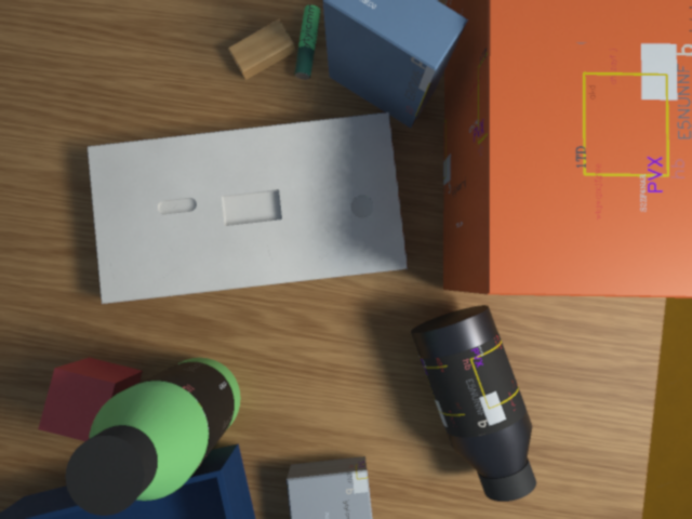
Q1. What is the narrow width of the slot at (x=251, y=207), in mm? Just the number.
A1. 18

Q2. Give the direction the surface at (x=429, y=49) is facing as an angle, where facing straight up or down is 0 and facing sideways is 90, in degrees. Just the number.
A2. 0

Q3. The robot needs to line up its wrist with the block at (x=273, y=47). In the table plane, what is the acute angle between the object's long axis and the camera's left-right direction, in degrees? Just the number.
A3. 30

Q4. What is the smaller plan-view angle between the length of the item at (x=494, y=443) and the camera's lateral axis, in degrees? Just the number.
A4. 70

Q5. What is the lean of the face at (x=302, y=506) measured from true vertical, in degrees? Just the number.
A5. 90

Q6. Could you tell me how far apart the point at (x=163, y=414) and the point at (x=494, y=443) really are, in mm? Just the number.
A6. 165

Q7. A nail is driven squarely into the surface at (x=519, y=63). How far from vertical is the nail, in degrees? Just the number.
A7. 0

